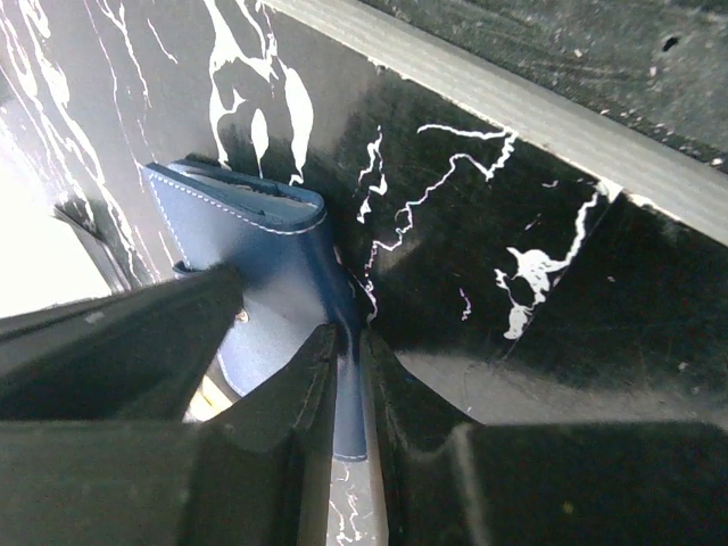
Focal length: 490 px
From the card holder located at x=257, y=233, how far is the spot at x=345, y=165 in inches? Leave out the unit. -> 1.2
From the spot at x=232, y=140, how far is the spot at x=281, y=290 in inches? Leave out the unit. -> 1.8
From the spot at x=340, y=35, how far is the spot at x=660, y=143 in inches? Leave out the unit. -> 2.3
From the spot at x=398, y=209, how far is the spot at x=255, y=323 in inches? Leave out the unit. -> 3.1
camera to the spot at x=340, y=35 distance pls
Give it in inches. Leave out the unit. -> 3.7
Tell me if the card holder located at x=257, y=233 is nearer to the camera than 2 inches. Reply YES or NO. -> NO
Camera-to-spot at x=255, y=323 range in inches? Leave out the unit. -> 6.6
